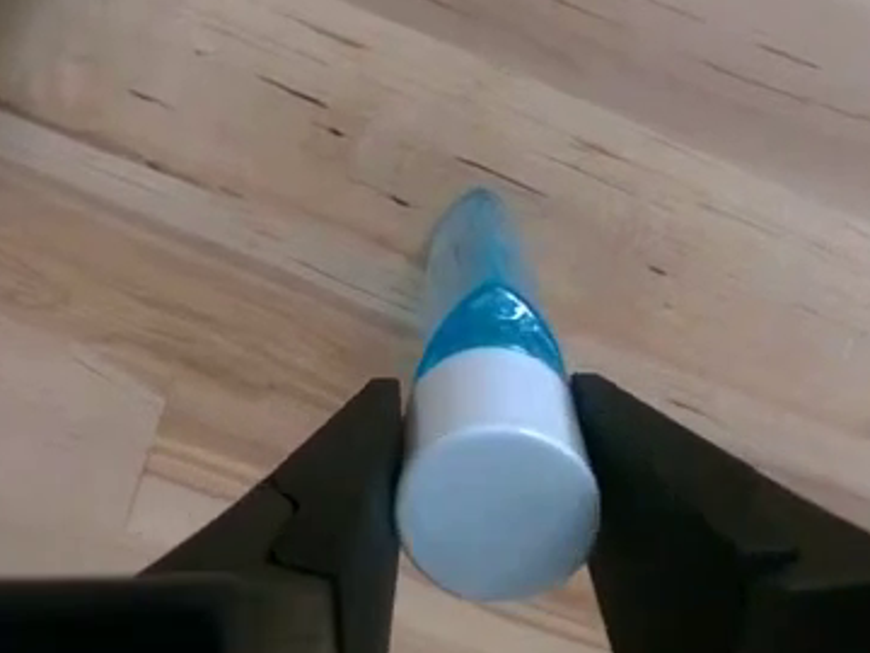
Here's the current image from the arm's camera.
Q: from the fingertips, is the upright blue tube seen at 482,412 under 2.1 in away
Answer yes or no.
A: yes
